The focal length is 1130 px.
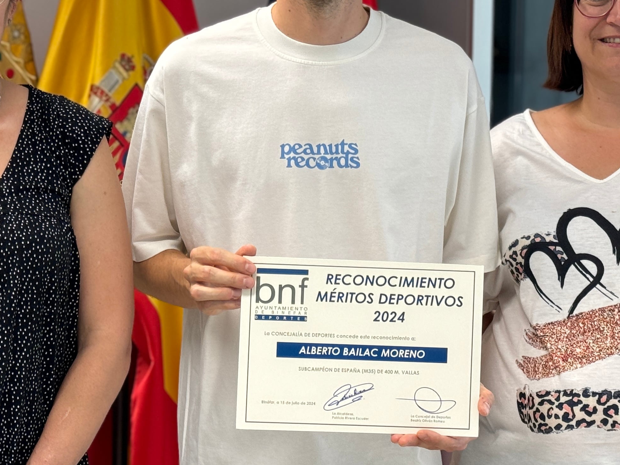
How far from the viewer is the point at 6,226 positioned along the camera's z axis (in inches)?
59.1

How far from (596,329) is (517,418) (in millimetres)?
178

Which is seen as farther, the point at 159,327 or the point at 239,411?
the point at 159,327

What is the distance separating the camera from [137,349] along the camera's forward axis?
2.50 m

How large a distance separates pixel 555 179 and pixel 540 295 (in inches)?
7.0

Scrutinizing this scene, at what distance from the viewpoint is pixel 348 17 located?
1.64 m

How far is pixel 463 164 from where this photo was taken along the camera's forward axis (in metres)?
1.68

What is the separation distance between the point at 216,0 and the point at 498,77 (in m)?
0.75

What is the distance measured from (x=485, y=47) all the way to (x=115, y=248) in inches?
51.0

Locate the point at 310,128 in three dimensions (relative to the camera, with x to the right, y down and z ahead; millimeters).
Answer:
(1, -148, 1600)

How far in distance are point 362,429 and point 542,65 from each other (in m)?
1.49

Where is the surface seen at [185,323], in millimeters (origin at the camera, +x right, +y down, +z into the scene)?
(-191, 139, 1734)

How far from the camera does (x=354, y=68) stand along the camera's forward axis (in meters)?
1.63

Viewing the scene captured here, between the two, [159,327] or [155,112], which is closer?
[155,112]

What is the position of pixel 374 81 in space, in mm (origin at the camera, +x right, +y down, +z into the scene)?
(94, -219, 1626)

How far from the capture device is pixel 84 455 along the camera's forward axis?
1605 millimetres

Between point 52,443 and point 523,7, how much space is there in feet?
5.34

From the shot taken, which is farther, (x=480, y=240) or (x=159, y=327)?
(x=159, y=327)

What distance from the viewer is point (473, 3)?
8.40 ft

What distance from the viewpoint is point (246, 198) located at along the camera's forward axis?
1603mm

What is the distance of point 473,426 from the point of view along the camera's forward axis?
5.00 ft
